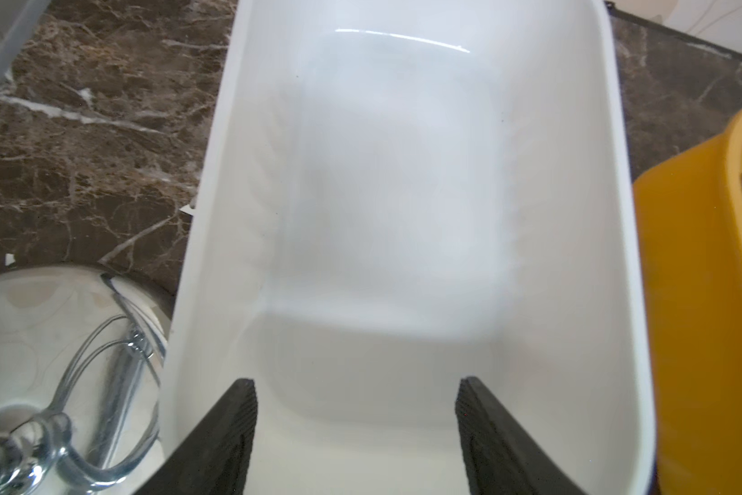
To hide the part of the yellow plastic storage bin at column 694, row 209, which half of the photo should you cover, the left or right?

right

If the yellow plastic storage bin at column 694, row 209 were slid sideways to the nearer side edge of the photo, which edge would it reach, left or right?

right

